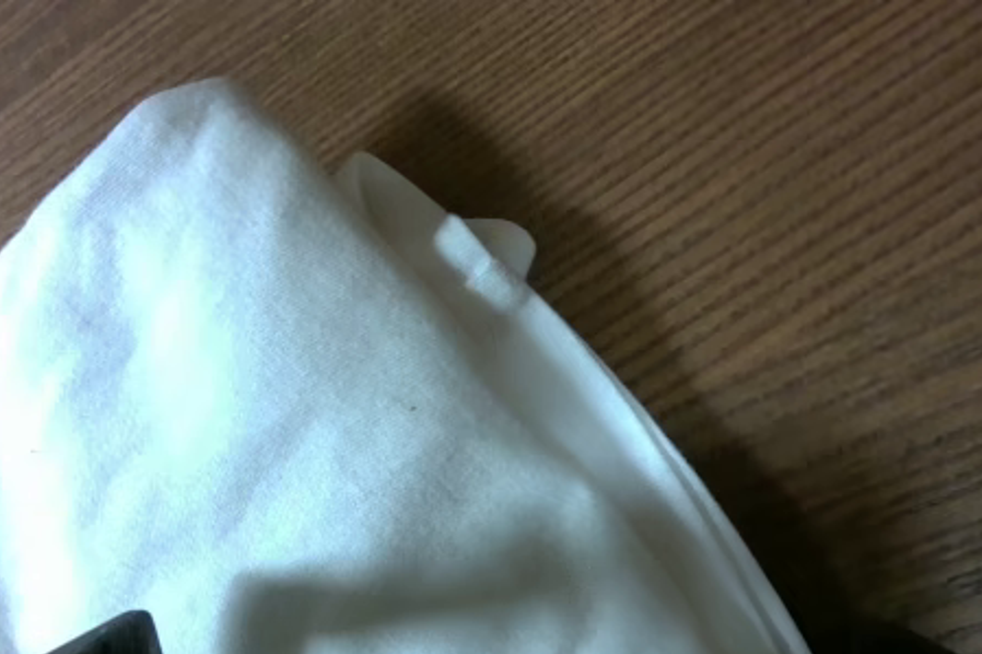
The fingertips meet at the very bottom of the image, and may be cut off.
Where does the white cloth seen at <248, 418> sit relative to the end effector, in its frame, along all three axes, in m? Reply in plain English.
The move that takes the tool tip to the white cloth seen at <248, 418>, in its own frame, is 0.041 m left, 0.023 m up and 0.024 m forward.
